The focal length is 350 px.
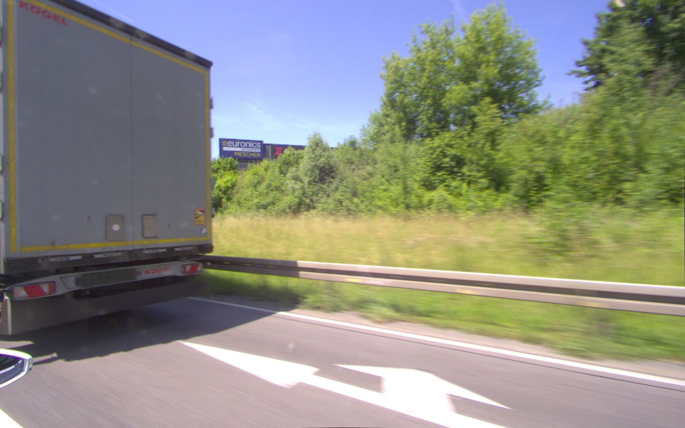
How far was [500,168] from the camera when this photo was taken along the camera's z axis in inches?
721

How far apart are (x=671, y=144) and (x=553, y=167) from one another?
3.88 m

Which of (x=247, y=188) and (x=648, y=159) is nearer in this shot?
(x=648, y=159)

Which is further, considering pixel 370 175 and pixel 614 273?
pixel 370 175

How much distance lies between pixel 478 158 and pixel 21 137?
717 inches

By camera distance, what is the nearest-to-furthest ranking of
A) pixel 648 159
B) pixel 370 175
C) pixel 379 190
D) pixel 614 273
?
1. pixel 614 273
2. pixel 648 159
3. pixel 379 190
4. pixel 370 175

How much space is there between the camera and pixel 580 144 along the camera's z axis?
53.2 feet

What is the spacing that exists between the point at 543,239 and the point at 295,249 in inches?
262

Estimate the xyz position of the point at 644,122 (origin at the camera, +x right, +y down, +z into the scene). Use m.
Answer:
(11.91, -3.71, 13.81)

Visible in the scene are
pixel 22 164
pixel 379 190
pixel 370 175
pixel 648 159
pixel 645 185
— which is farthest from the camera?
pixel 370 175

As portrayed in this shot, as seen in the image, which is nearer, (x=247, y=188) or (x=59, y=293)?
(x=59, y=293)

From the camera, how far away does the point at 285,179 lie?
3058cm

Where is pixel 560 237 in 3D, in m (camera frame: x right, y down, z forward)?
(4.48, 0.34, 7.22)

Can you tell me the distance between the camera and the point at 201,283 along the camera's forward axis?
5383 millimetres

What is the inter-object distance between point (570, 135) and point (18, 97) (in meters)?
20.5

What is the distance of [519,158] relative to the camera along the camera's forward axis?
55.6ft

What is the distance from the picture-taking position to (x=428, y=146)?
2193 cm

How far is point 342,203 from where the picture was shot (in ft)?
80.1

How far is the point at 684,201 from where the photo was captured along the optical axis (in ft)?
42.0

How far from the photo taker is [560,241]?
7.46 metres

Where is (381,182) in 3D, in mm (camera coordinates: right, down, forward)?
(2613, -2494, 23511)

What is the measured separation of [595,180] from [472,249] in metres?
11.8

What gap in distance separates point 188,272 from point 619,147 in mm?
16953
